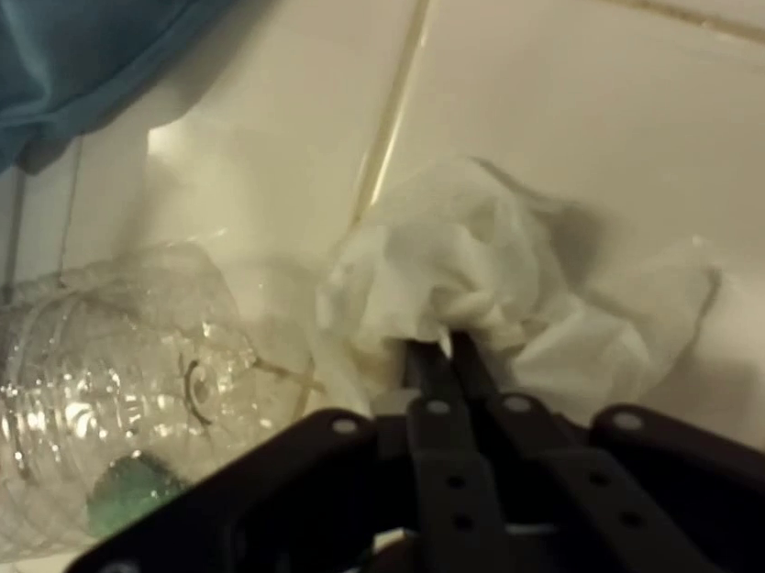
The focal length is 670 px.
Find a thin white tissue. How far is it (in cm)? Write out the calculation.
Pixel: (447, 267)
Opposite edges: (347, 237), (675, 359)
Size in the image = √((675 - 347)² + (359 - 237)²) = 350 px
Physical size ≈ 8.2 cm
Depth = focal length × physical size / size in the image = 670 × 8.2 / 350 = 15.7 cm
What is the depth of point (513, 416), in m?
0.124
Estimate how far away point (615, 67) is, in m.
0.146
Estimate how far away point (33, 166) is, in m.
0.194
